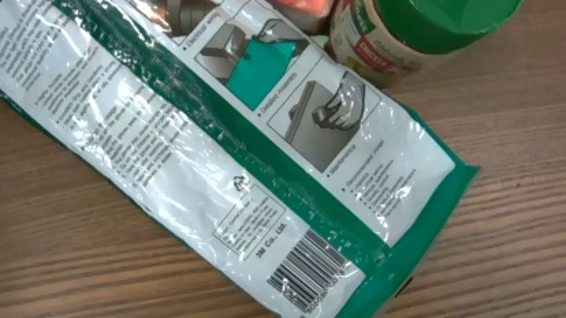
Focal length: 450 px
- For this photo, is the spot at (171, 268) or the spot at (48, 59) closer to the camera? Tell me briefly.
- Should be the spot at (48, 59).
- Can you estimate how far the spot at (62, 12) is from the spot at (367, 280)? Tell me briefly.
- Just about 20.6 centimeters.
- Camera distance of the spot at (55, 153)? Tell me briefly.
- Close to 23.7 centimeters.
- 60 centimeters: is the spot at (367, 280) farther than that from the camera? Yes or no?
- no
